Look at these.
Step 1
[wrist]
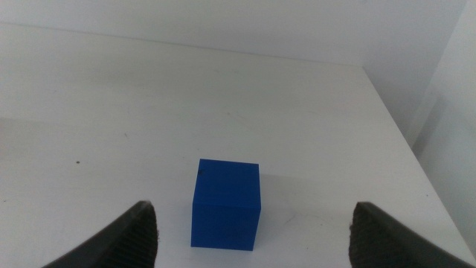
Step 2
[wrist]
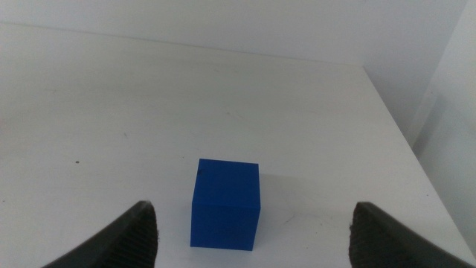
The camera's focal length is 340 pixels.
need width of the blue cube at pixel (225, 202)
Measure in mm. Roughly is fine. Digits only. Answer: 48
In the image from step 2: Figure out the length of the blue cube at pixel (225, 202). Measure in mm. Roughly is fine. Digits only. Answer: 68
